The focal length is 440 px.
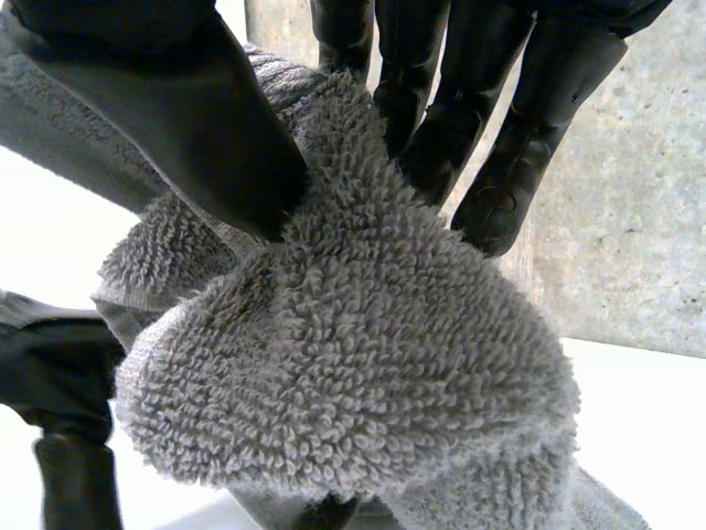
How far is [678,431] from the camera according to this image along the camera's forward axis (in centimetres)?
40.9

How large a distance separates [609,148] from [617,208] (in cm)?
8.3

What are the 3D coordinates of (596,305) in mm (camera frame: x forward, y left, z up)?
(635, -363, -64)

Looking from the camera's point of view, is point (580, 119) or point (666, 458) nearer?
point (666, 458)

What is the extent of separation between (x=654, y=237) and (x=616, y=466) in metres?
0.356

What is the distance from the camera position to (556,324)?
0.671m

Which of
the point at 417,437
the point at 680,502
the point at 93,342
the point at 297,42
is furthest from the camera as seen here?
the point at 297,42

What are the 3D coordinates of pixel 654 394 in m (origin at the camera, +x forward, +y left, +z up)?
(0.484, -0.344, -0.150)

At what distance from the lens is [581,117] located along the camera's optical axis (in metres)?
0.603

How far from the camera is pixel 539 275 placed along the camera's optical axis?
0.673 m

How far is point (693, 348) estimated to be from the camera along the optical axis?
577mm

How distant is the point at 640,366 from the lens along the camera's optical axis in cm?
55.8

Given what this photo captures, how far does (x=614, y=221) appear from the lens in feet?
1.977

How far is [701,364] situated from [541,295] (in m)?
0.213

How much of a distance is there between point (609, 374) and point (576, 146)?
0.314m

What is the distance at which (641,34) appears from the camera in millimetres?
550

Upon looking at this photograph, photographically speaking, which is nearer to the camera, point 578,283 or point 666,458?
point 666,458

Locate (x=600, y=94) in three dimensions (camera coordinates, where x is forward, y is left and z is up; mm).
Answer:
(586, -342, 227)

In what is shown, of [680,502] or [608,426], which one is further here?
[608,426]

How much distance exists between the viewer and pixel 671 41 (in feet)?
1.756

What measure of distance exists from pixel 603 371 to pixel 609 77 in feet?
1.271

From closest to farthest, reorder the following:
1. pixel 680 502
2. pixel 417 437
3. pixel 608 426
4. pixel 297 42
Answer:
pixel 417 437, pixel 680 502, pixel 608 426, pixel 297 42

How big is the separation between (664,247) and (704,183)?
0.090 meters
